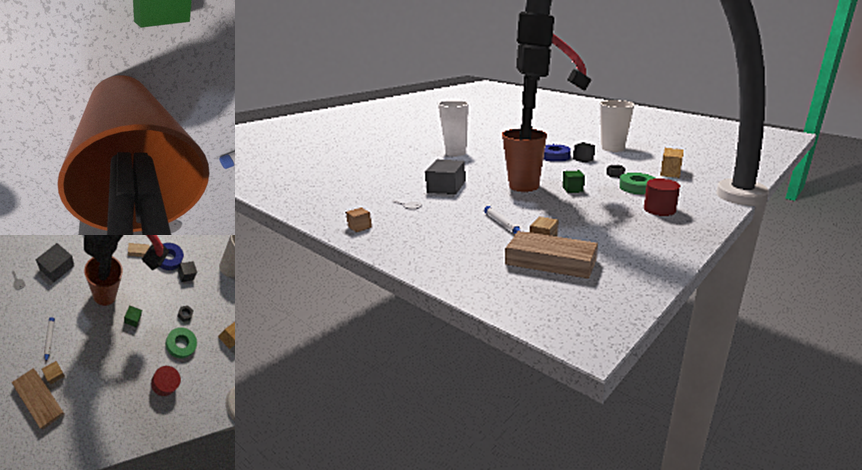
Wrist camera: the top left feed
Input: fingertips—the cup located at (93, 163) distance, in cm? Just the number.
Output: 4
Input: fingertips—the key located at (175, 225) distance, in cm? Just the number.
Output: 22
